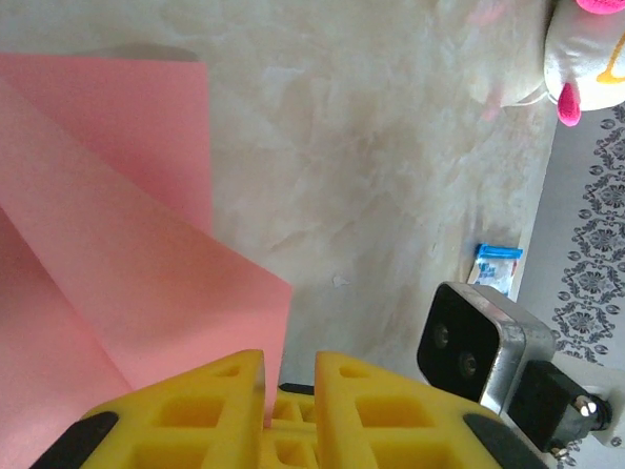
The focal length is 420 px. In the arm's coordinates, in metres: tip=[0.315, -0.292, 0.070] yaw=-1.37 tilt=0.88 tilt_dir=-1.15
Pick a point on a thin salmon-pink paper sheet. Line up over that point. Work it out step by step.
Thin salmon-pink paper sheet: pixel (98, 292)
Where the gripper would land: (178, 310)
Offset right in the picture ≈ -0.018 m
Offset up in the picture ≈ 0.010 m
Picture right, in the arm's axes = (cos(yaw), sin(yaw)) = (cos(-1.37), sin(-1.37)) = (0.199, -0.980)
Picture up, in the arm's axes = (-sin(yaw), cos(yaw)) = (0.980, 0.199)
Move = offset right * picture right + offset up * picture up = -0.018 * (0.199, -0.980) + 0.010 * (0.980, 0.199) = (0.006, 0.020) m
Target = tip + move = (0.315, -0.292) + (0.006, 0.020) = (0.321, -0.272) m
Length of the move = sqrt(0.006^2 + 0.020^2) = 0.021 m
Lined up to begin with (within 0.02 m)? 0.021 >= 0.02, so no
